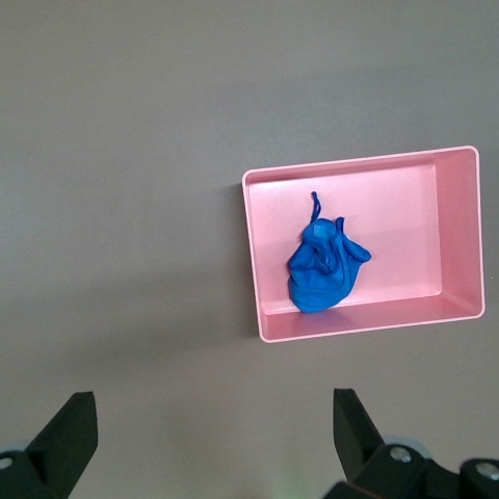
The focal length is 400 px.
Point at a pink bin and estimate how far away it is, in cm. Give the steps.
Location: (409, 207)
Edge pixels: (252, 257), (480, 231)
Size in the image = sqrt((480 - 252)^2 + (257 - 231)^2) = 229 px
True size: about 33.0 cm
Distance = focal length * true size / size in the image = 400 * 33.0 / 229 = 57.6 cm
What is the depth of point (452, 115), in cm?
62.4
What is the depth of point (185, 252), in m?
0.65
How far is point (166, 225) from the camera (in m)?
0.64
